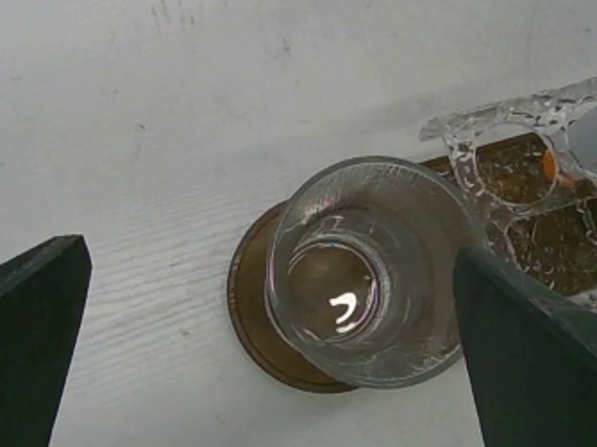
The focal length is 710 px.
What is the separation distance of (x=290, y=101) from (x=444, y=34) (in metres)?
0.106

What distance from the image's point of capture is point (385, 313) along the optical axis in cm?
32.2

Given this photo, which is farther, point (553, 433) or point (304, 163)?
point (304, 163)

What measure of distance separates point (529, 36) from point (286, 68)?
0.156 meters

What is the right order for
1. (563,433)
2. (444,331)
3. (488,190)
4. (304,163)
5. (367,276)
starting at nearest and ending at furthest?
(563,433) < (444,331) < (488,190) < (367,276) < (304,163)

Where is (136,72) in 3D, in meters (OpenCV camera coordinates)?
(-0.091, -0.086, 0.392)

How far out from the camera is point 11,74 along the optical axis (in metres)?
0.382

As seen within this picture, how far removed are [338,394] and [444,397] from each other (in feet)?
0.189

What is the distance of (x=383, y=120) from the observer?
1.341 feet

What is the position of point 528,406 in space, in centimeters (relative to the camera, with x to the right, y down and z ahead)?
(3.4, 2.7, 10.5)

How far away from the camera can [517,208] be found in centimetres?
29.6

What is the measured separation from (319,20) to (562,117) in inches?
6.56

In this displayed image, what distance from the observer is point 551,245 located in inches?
11.83

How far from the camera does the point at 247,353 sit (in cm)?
35.0

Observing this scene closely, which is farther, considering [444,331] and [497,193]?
[497,193]

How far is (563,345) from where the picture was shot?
0.091 meters

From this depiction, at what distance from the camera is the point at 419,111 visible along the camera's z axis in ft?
1.353

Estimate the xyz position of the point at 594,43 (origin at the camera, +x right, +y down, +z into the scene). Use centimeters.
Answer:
(18.7, -11.4, 43.8)

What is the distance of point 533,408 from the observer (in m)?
0.102

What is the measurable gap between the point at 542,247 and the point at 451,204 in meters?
0.059

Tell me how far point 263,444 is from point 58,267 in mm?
258

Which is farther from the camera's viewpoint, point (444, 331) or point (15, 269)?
point (444, 331)

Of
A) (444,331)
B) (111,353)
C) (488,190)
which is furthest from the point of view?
(111,353)
